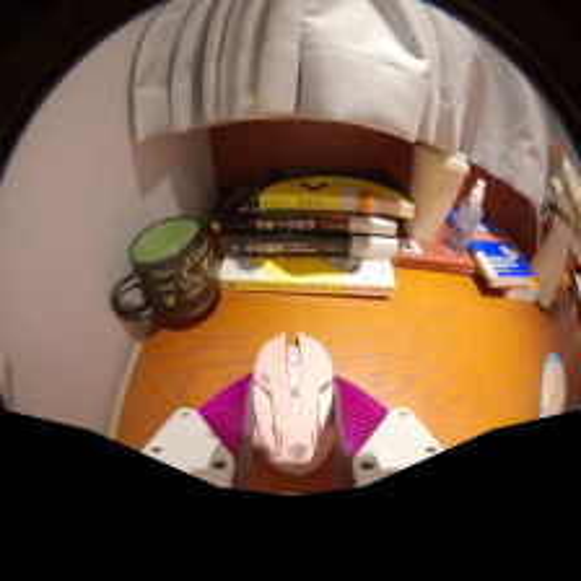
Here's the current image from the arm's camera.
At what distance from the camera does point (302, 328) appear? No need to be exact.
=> 24 centimeters
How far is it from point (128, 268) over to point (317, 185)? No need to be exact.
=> 26 centimeters
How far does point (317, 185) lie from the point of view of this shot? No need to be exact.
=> 29 centimeters
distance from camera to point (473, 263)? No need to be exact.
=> 28 centimeters
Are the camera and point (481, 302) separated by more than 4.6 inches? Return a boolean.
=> true
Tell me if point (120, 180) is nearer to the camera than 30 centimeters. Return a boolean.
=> true
